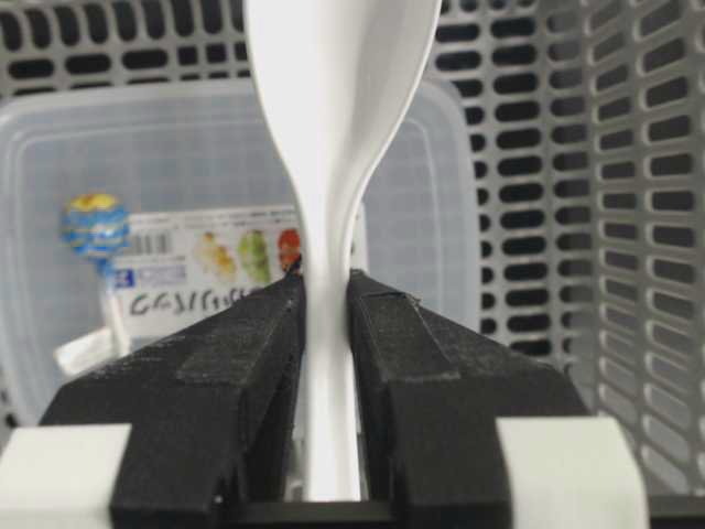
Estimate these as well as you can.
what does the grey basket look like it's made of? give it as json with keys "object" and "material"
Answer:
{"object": "grey basket", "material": "plastic"}
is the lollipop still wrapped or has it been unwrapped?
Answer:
still wrapped
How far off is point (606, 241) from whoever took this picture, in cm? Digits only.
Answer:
35.1
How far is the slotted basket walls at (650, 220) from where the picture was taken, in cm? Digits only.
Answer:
31.3
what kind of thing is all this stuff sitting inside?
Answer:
a grey slotted basket
